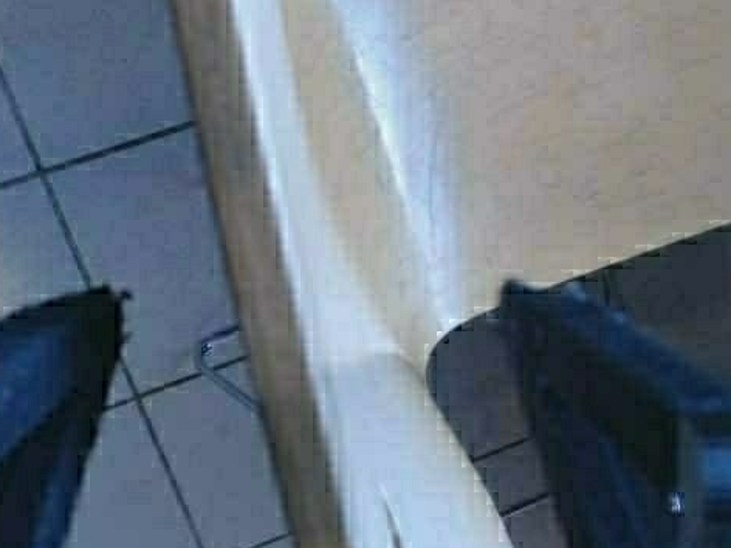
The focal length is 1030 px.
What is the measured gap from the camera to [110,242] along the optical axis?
101.6cm

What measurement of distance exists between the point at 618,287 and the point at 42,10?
2.336 ft

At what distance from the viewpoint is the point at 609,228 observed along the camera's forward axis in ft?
2.16

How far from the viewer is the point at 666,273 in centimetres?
122.5

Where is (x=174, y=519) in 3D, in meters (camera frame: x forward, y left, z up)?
(1.232, 0.232, -0.299)

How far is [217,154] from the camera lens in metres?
0.14

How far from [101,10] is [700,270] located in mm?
760

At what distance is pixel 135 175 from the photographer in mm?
987

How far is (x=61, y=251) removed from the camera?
100.5 cm

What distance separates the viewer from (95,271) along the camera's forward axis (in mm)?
1028

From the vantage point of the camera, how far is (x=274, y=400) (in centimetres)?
14.6

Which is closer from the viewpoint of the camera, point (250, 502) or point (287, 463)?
point (287, 463)

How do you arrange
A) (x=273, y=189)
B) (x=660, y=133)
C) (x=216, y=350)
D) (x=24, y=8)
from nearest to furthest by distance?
(x=273, y=189) < (x=660, y=133) < (x=24, y=8) < (x=216, y=350)

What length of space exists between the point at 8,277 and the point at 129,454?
0.898ft

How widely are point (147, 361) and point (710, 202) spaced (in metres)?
0.65

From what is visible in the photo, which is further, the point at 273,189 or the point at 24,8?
the point at 24,8

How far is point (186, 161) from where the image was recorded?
996 millimetres

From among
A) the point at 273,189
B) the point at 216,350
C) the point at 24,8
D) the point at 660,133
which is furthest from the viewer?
the point at 216,350

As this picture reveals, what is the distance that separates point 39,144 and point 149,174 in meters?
0.11

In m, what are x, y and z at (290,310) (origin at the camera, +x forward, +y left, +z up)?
(0.144, 0.011, -0.005)

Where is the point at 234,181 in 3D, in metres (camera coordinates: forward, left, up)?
(0.140, 0.018, 0.013)

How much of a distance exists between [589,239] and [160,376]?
1.996 feet
